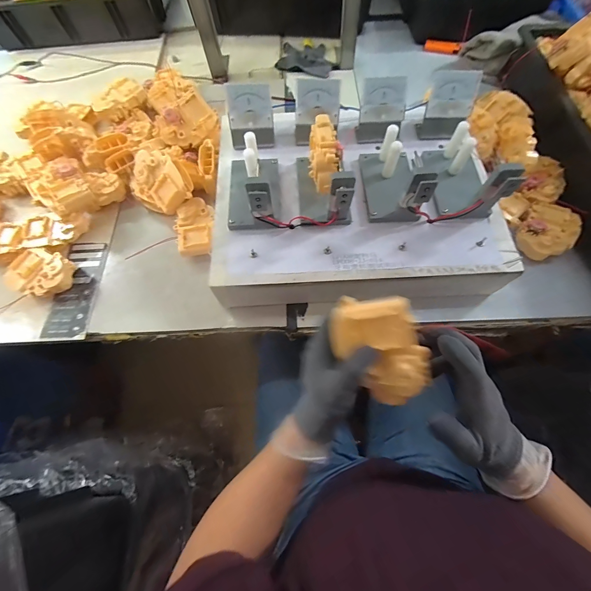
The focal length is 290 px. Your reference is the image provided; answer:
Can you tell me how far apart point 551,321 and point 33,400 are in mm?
1209

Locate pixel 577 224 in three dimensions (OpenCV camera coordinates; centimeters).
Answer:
(41.7, -10.5, 42.8)

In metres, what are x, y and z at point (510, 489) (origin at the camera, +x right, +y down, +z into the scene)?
(0.206, 0.186, 0.278)

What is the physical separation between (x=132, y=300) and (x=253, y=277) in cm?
22.6

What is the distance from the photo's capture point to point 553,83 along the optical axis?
1.594ft

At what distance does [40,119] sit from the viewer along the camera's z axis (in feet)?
1.760

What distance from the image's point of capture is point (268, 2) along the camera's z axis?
2.269 ft

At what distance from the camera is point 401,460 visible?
47.2 cm

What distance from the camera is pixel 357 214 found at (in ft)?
1.317

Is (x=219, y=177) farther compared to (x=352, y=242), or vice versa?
(x=219, y=177)

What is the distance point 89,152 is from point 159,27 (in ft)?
1.737

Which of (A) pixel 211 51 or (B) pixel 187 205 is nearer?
(B) pixel 187 205

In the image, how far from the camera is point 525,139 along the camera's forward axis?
44.7 cm

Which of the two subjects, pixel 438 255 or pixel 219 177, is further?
pixel 219 177

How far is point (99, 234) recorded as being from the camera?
1.661 ft

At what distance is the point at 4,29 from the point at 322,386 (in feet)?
3.811

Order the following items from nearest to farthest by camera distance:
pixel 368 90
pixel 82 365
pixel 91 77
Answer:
pixel 368 90
pixel 91 77
pixel 82 365

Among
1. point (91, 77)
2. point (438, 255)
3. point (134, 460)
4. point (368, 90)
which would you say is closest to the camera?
point (438, 255)

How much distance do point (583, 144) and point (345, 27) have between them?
0.487 metres

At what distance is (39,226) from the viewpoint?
1.579 feet

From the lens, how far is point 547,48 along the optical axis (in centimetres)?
50.4

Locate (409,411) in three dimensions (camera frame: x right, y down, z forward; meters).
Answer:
(0.203, 0.207, 0.518)

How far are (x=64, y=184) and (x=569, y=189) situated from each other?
2.667 feet
